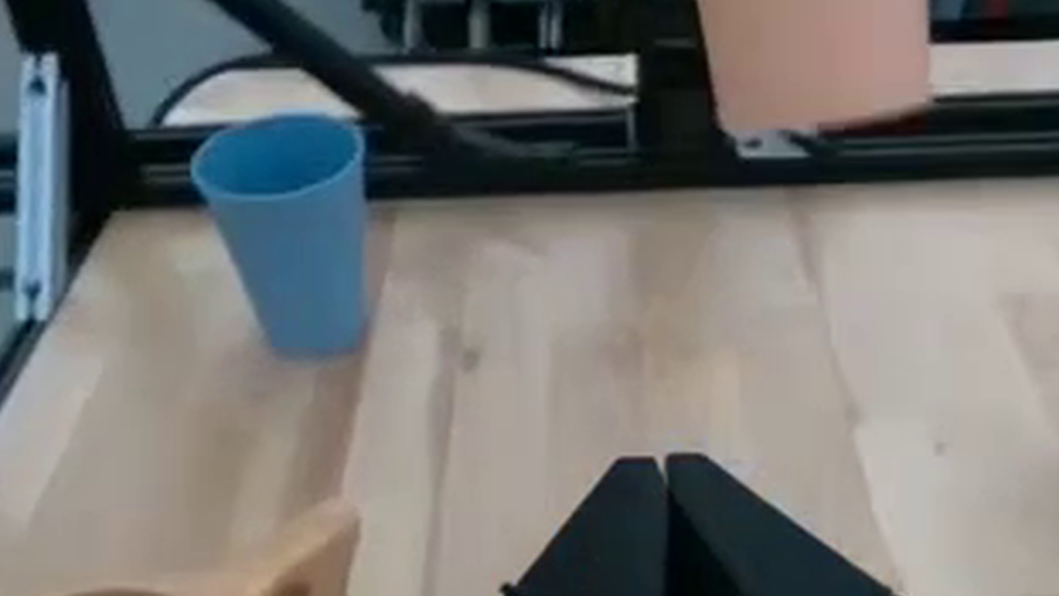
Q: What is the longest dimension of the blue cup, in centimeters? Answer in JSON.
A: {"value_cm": 12.0}
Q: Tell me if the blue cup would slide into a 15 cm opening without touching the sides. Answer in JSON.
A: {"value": true}
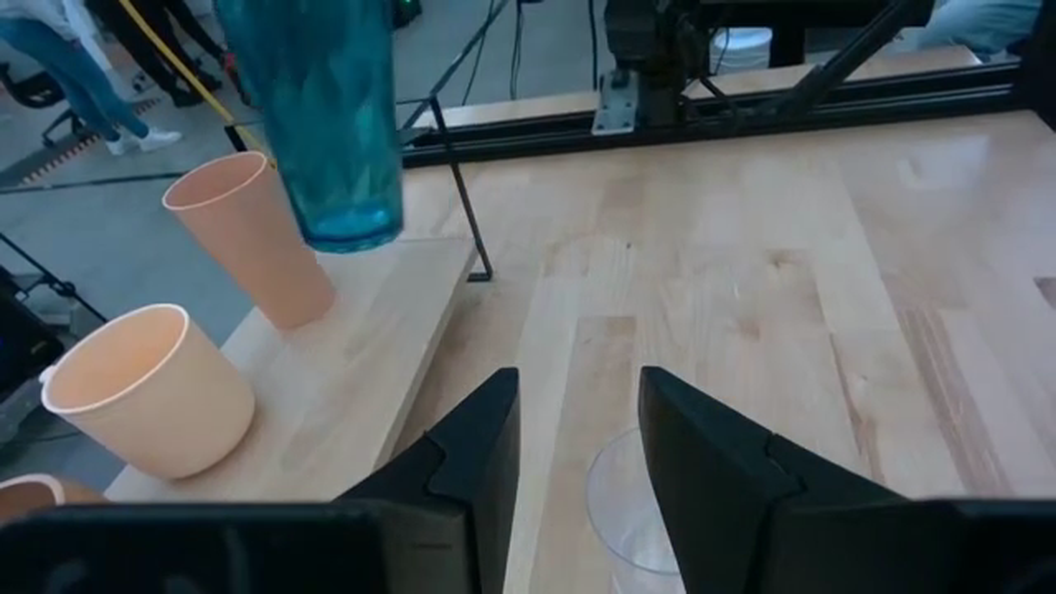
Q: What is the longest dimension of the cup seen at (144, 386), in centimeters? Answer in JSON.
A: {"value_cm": 11.1}
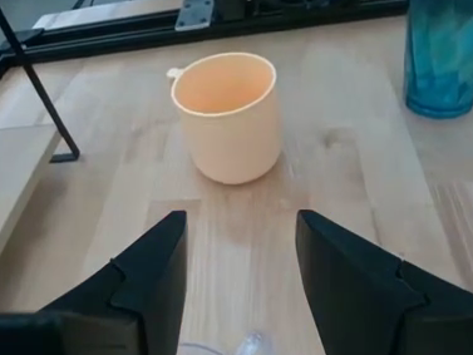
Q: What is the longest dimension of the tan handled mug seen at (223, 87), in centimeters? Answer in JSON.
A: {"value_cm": 11.2}
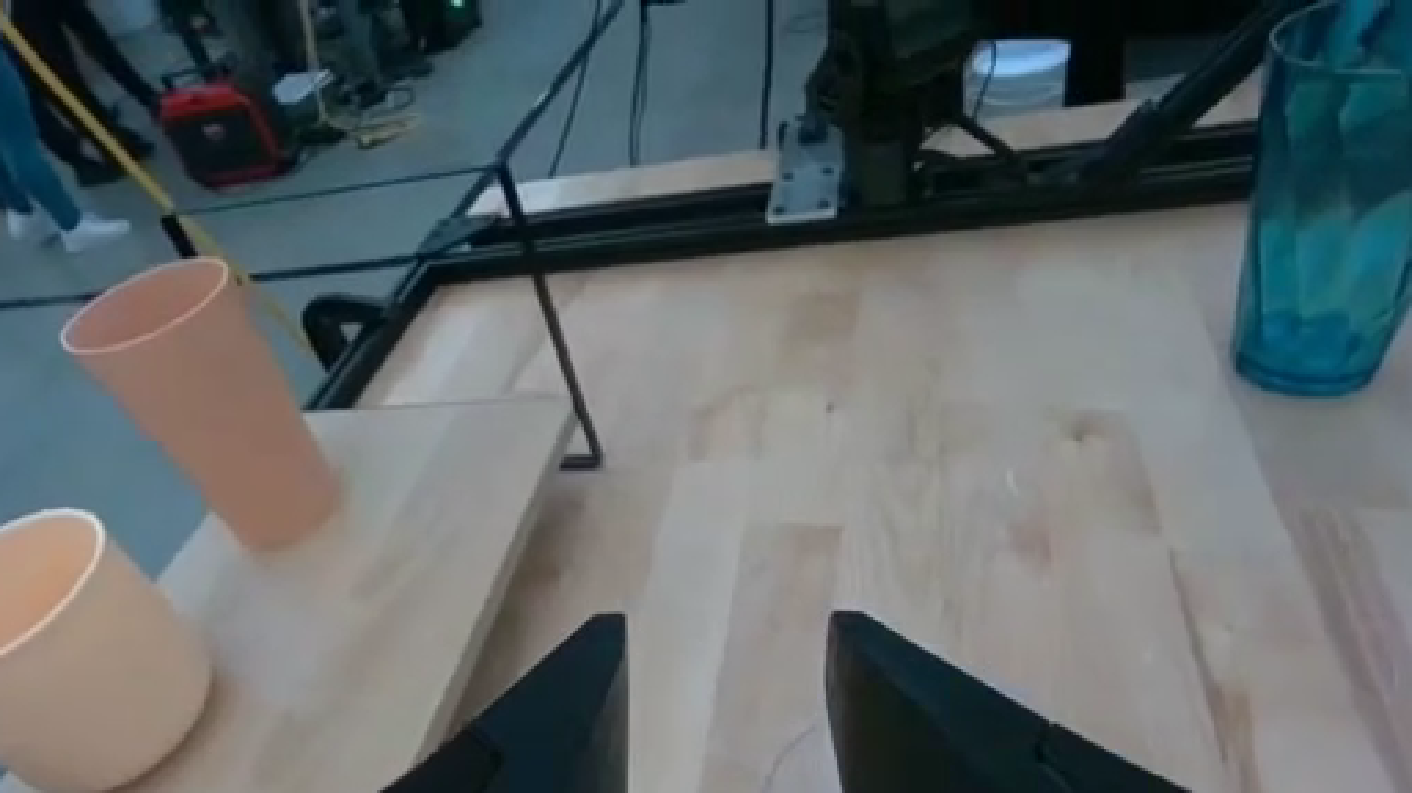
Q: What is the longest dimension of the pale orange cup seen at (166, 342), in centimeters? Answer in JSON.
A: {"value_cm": 14.1}
